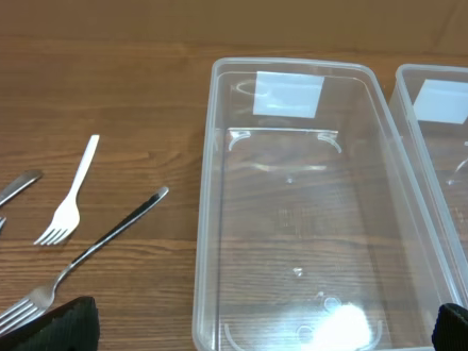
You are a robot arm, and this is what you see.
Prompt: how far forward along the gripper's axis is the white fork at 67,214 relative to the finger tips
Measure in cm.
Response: 24.2

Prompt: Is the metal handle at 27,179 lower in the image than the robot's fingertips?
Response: no

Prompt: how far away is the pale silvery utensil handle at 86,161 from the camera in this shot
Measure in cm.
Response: 40.6

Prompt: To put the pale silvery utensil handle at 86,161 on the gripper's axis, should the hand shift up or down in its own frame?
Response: down

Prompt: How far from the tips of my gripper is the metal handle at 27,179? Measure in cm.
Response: 39.3

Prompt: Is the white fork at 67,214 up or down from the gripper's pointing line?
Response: down

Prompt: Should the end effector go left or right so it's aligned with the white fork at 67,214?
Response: left

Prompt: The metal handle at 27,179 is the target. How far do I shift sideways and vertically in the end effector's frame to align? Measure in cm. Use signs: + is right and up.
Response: -26.7, -8.2

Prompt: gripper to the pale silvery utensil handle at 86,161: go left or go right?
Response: left

